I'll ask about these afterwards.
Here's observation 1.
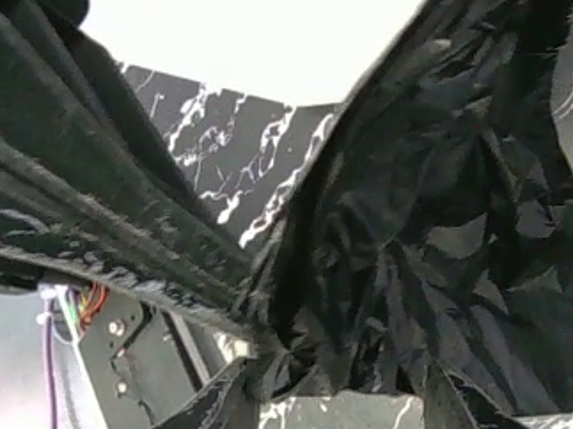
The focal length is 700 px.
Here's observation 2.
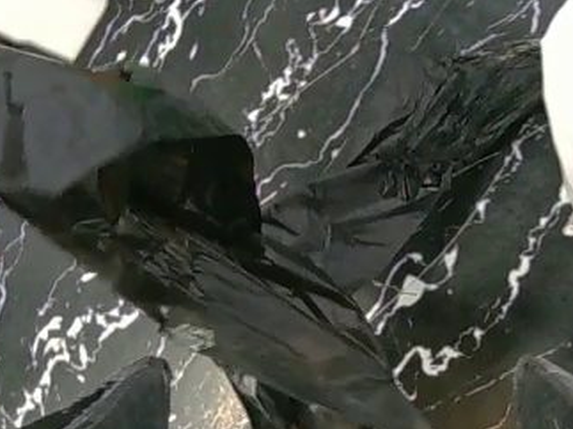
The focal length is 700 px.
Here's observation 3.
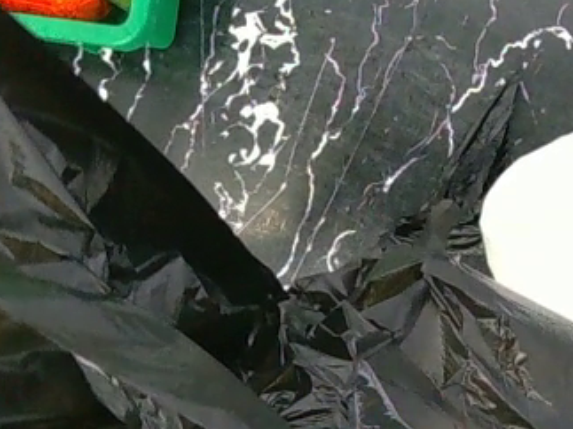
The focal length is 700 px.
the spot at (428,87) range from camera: 0.422 meters
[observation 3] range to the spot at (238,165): 0.459 meters
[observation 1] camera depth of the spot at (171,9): 0.378 meters
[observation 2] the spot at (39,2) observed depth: 0.484 meters
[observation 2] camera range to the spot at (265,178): 0.451 meters
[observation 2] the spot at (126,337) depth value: 0.477 meters
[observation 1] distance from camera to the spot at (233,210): 0.572 meters
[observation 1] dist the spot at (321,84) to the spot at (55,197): 0.378 meters
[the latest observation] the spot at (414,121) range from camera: 0.423 meters
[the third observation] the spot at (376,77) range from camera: 0.432 meters
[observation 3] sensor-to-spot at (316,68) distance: 0.445 meters
